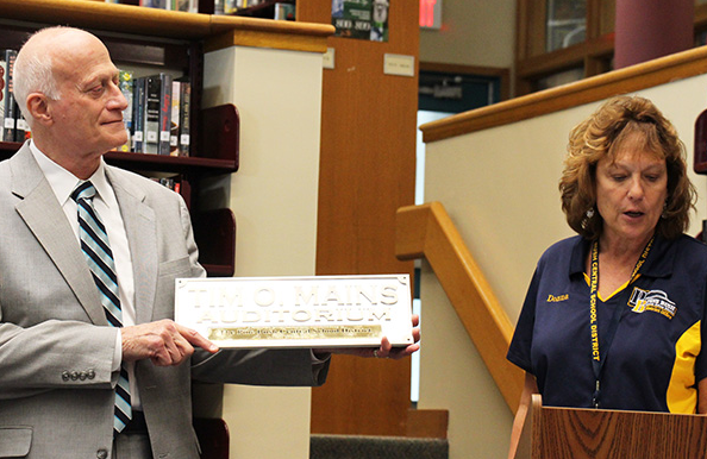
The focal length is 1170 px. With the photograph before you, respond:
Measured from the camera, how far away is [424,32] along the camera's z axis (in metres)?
9.65

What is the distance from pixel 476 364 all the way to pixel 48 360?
11.4ft

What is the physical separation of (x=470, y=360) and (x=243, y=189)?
189 centimetres

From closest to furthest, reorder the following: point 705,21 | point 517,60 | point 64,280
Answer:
point 64,280
point 705,21
point 517,60

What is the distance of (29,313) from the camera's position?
2.19m

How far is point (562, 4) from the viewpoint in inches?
379

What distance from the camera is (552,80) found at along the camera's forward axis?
971 cm

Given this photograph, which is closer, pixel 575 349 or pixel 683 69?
pixel 575 349

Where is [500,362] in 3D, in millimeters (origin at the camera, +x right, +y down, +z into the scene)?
(633, 571, 5022)

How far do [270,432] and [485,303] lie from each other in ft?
5.16

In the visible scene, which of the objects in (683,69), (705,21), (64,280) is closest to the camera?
(64,280)

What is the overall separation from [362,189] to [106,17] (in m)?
2.96

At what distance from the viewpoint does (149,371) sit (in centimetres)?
223

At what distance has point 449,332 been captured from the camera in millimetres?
5604

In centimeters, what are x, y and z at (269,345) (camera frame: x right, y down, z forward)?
(-16, 22, 217)

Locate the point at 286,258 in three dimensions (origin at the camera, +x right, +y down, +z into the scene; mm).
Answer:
(-230, 100, 3985)

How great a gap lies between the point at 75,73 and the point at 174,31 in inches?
64.8

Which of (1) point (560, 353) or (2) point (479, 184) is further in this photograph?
(2) point (479, 184)

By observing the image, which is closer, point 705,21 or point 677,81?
point 677,81

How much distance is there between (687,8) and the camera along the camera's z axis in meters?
5.27

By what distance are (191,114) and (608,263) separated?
193 cm

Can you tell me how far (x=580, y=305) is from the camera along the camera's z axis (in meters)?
2.40

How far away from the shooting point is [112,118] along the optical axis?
2.35m
